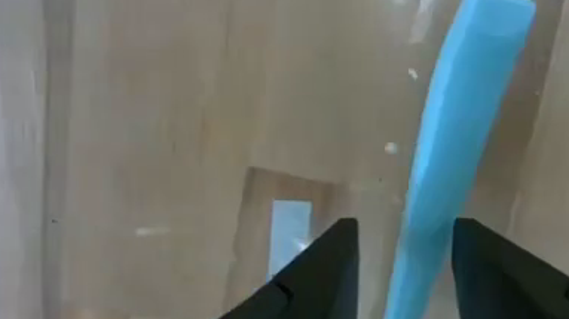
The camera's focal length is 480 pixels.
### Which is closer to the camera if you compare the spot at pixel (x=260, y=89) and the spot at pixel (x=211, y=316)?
the spot at pixel (x=260, y=89)

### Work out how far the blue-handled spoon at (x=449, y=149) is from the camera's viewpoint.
10 cm

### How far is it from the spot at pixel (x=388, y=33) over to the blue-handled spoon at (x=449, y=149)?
3 cm

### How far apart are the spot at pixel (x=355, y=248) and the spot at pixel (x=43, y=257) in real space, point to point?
9 cm

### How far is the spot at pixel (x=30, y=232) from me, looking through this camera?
14 cm

